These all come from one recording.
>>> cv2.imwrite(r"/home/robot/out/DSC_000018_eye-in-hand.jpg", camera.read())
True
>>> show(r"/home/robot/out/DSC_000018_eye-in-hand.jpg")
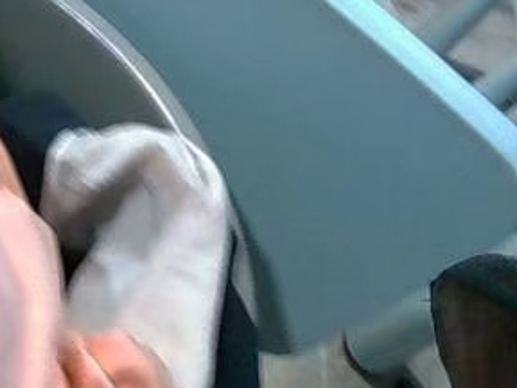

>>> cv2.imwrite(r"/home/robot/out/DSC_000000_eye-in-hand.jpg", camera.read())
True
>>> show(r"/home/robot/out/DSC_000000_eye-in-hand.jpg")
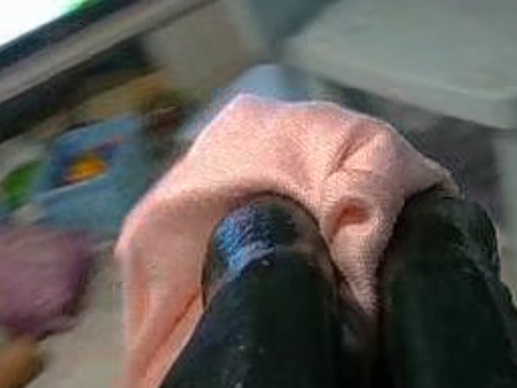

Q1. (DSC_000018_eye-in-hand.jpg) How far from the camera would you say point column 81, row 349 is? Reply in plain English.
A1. It's roughly 19.6 cm from the lens.

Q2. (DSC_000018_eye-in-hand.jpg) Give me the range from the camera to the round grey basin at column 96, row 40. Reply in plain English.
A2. I'd say 29.5 cm.

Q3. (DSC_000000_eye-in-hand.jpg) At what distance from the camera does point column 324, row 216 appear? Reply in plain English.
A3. Looks like 8.4 cm.

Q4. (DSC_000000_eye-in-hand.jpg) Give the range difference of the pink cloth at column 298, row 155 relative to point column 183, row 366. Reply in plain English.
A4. About 2.6 cm further away.

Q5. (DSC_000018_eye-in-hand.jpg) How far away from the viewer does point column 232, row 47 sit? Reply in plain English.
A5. 30.9 cm or so.

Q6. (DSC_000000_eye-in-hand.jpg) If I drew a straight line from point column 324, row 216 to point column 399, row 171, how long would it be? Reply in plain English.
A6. Looks like 1.1 cm.

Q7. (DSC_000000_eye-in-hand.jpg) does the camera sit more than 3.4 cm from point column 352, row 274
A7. yes

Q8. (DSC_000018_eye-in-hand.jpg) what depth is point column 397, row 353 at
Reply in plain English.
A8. Its depth is about 100.6 cm.

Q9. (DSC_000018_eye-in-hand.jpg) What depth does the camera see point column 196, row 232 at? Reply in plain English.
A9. Roughly 23.4 cm.

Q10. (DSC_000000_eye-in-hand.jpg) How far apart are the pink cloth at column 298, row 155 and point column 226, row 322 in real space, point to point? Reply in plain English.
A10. Roughly 3.1 cm.

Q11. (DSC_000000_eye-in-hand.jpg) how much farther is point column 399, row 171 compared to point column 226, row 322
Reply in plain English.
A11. 2.2 cm, approximately.

